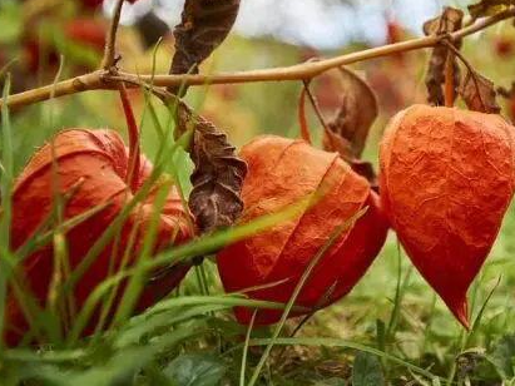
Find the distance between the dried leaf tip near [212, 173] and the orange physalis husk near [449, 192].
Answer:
approximately 58 mm
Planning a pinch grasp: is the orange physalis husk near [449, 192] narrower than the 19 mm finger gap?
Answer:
no
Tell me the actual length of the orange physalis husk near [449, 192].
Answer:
approximately 52 mm
